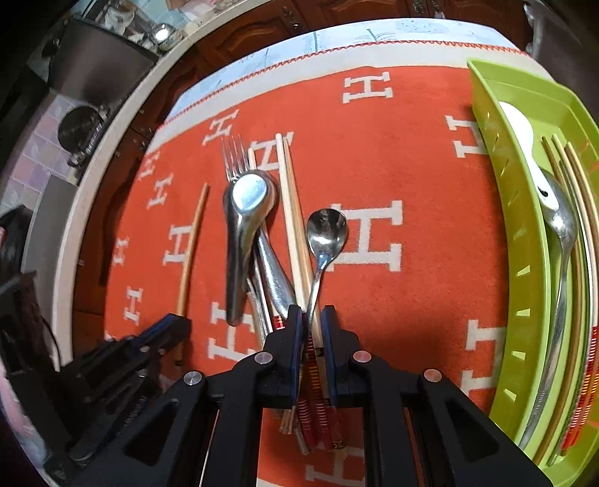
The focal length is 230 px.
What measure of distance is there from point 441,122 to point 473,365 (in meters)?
0.17

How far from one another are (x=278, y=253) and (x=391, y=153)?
0.10 m

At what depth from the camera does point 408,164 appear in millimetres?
135

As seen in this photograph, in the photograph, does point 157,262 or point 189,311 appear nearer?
point 189,311

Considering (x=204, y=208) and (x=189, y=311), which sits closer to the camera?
(x=189, y=311)

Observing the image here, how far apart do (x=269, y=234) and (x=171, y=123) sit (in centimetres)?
36.2

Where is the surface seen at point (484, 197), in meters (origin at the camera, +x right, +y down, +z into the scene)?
(0.110, -0.037, 0.110)

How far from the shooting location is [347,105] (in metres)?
0.17

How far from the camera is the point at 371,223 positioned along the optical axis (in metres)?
0.14

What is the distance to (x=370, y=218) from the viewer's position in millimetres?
136

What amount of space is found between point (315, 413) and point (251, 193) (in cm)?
15.0

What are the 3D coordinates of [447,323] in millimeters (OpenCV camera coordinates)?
(75, 36, 105)

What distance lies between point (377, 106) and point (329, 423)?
23.2 cm

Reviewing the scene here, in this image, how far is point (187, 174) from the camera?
0.23 m

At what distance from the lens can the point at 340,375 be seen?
0.245 feet

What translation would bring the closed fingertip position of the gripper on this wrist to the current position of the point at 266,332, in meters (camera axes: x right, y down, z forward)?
(-0.028, 0.010, 0.008)

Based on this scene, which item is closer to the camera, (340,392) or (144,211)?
(340,392)

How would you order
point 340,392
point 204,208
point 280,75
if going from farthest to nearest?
point 280,75 > point 204,208 > point 340,392

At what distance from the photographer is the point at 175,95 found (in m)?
0.45

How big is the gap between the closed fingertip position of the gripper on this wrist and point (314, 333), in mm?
8

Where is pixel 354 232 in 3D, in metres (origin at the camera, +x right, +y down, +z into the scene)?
(0.027, -0.015, 0.138)

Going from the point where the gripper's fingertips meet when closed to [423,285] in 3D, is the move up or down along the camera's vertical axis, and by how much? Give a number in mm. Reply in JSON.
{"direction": "up", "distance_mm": 21}

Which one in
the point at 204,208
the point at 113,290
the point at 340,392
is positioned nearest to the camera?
the point at 340,392

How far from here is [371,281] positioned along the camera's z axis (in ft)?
0.42

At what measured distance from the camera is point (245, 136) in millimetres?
205

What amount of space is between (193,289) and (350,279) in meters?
0.13

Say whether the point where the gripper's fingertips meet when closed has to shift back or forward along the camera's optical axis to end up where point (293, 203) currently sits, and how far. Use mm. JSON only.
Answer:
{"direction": "forward", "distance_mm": 27}
